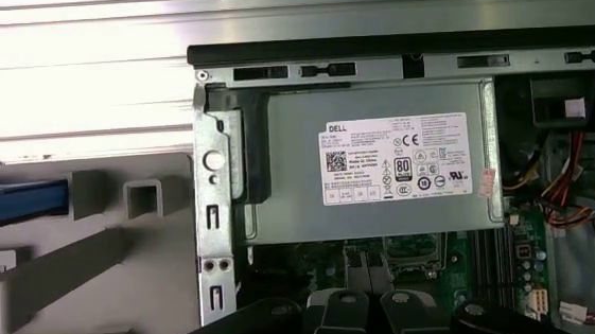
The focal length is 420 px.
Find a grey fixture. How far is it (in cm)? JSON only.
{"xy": [95, 251], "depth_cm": 32.0}
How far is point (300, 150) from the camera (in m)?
0.22
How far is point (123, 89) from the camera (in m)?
0.37
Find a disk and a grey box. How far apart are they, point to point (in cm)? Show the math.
Disk: at (31, 200), depth ~ 28.9 cm
Grey box: at (381, 168), depth ~ 21.7 cm
Difference in the image plane ~ 23.9 cm
Depth difference = 28.9 - 21.7 = 7.2 cm
Straight-line distance = sqrt(difference in the image plane**2 + depth difference**2) = sqrt(23.9**2 + 7.2**2) = 25.0 cm
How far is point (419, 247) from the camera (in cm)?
35.0
